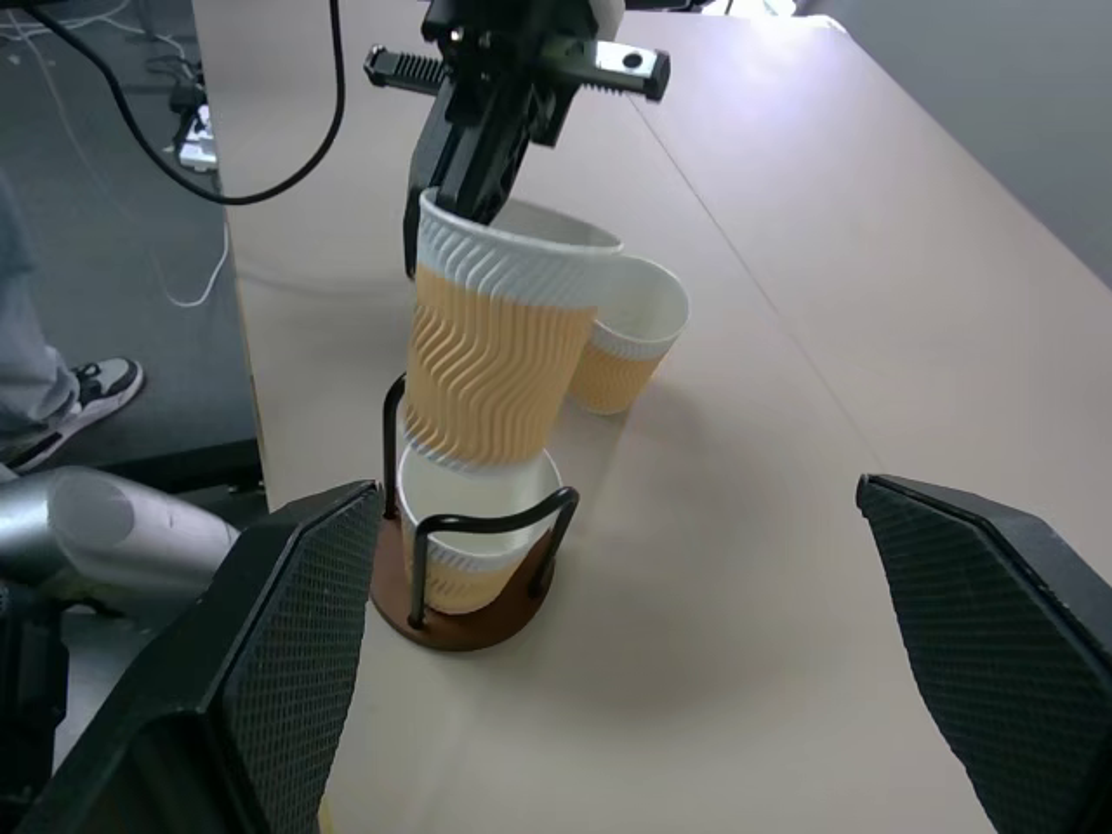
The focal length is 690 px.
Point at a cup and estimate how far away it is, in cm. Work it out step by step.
Pixel: (643, 313)
Edge pixels: (607, 415), (657, 265)
Span in the image = sqrt((657 - 607)^2 + (415 - 265)^2) = 158 px
Physical span: about 9.9 cm
Depth = focal length * physical span / span in the image = 690 * 9.9 / 158 = 43.2 cm
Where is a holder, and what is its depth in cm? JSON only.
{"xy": [445, 629], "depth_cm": 34.4}
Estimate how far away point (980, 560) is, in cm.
7.5
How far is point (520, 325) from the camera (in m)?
0.212
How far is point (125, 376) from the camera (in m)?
1.179
